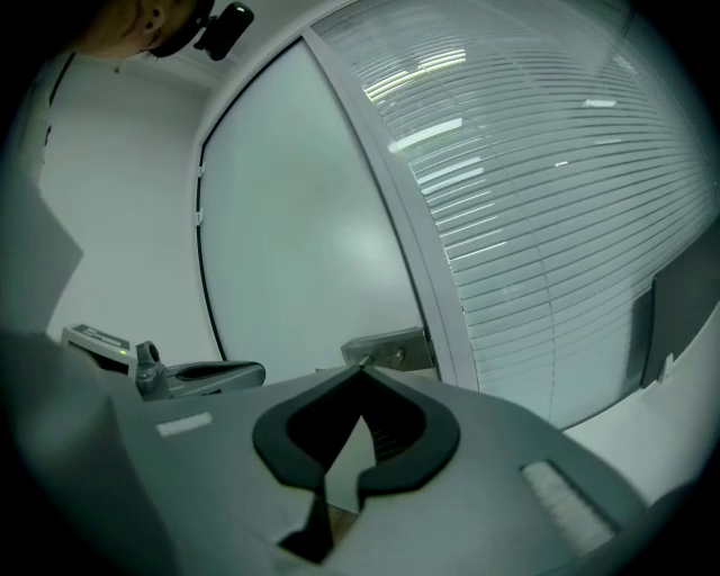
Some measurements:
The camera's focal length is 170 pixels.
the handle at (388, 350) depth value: 11.3 in.
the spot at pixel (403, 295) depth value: 11.3 in.
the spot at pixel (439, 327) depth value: 9.5 in.
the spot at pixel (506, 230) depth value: 8.1 in.
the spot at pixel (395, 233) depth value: 11.1 in.
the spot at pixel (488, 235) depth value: 8.6 in.
